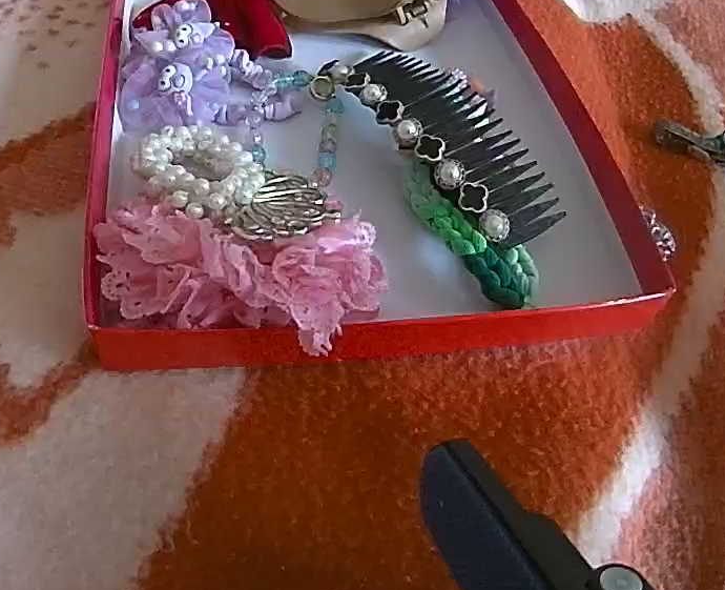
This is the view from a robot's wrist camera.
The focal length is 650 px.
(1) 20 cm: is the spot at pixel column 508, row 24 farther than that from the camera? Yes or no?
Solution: yes
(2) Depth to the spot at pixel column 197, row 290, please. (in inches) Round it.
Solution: 7 in
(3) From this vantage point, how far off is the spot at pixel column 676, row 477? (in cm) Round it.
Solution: 22 cm
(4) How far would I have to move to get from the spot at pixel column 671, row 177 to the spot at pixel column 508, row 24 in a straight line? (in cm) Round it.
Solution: 12 cm
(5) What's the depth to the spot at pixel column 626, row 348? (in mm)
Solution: 257 mm
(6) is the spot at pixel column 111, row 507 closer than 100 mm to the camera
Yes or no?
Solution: no
